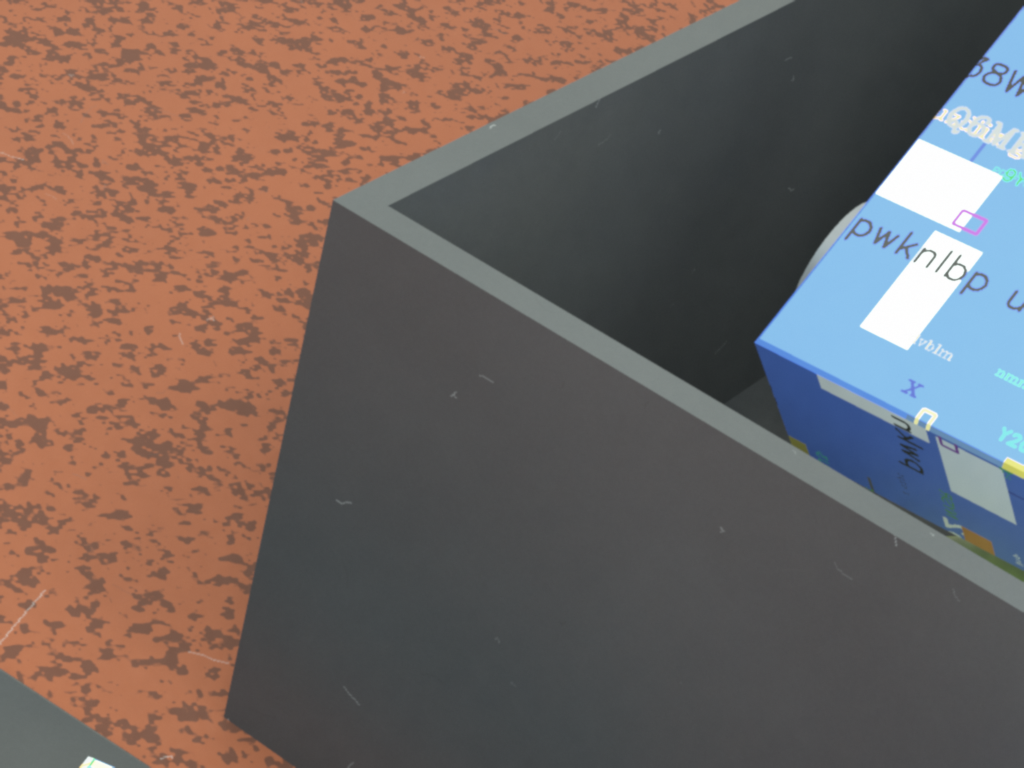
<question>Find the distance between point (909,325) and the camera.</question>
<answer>about 516 millimeters</answer>
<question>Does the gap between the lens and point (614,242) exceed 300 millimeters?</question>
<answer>yes</answer>
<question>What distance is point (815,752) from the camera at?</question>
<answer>about 479 millimeters</answer>
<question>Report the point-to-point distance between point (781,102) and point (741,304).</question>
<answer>about 59 millimeters</answer>
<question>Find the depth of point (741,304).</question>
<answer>about 663 millimeters</answer>
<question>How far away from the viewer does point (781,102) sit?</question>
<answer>about 623 millimeters</answer>
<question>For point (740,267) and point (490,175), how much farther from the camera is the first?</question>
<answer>about 124 millimeters</answer>
